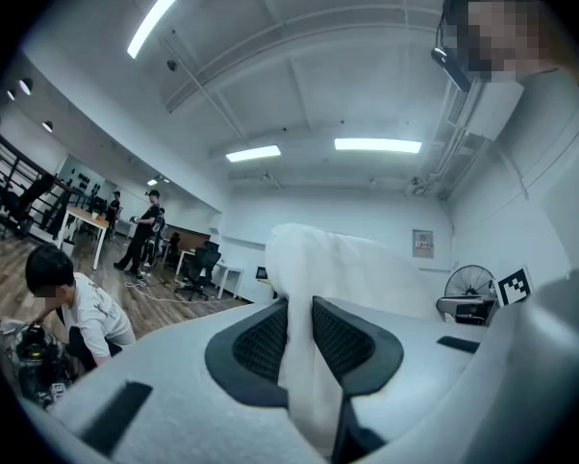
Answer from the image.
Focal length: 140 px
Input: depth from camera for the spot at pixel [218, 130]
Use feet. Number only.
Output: 8.6
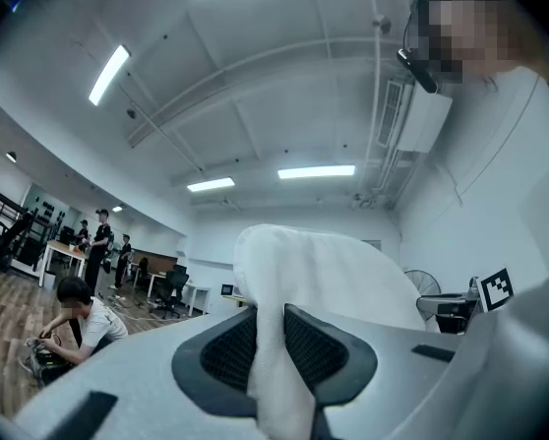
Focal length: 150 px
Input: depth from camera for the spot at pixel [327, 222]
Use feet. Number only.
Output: 10.8
